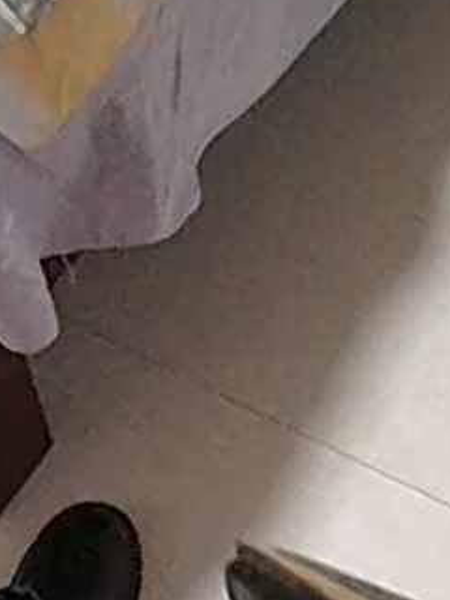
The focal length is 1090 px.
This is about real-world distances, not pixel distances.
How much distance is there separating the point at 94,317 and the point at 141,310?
0.048 metres

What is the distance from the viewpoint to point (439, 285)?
3.646 ft

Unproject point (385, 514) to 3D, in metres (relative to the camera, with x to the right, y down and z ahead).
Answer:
(0.138, 0.186, 0.961)

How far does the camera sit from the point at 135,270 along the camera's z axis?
1.050m

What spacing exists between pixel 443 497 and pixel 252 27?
1.469ft

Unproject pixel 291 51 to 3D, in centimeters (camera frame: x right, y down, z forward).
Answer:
(5.1, -19.1, 83.7)

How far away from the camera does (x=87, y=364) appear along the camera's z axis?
100.9 cm

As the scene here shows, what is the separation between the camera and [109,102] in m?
0.643

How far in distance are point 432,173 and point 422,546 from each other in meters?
0.427

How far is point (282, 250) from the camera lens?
1105 millimetres

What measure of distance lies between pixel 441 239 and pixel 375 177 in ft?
0.317

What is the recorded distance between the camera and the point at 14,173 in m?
0.612

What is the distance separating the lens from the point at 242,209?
110.1 cm

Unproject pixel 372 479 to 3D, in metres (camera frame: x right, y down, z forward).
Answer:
(0.129, 0.158, 0.976)

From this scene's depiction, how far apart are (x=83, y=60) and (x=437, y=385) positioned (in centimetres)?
55.8

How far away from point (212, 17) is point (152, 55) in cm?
7.6

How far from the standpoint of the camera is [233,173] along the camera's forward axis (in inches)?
42.94

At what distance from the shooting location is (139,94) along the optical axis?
65.8cm
